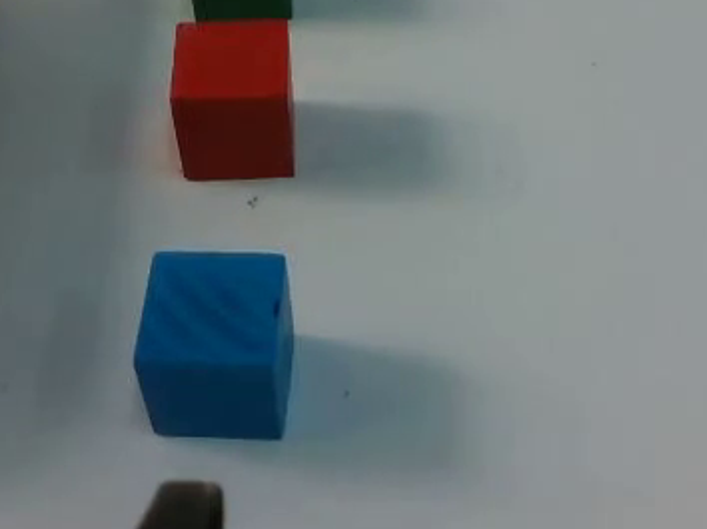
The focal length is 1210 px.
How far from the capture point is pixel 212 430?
1.452 ft

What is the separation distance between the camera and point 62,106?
56.8 cm

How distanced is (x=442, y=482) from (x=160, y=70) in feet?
0.85

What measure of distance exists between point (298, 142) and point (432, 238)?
0.272 feet

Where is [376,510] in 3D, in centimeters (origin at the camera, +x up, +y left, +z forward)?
(-8.6, -0.8, 42.8)

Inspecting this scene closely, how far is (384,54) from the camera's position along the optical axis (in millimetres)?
587

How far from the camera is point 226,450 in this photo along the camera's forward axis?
0.44 m

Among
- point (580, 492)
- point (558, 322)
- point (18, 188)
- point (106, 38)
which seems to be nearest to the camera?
point (580, 492)

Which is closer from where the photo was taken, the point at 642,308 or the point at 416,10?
the point at 642,308

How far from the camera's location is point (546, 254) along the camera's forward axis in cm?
50.2

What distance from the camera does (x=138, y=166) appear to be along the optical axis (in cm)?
54.1

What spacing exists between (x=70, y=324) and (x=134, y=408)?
5.1 centimetres

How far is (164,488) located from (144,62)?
9.53 inches

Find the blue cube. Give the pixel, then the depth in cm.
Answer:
[214, 344], 41.1 cm

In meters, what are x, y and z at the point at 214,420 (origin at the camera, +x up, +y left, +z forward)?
(-0.056, 0.050, 0.436)

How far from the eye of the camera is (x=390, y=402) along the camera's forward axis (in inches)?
17.99

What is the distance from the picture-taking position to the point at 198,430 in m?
0.44

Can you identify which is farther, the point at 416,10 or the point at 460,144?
the point at 416,10
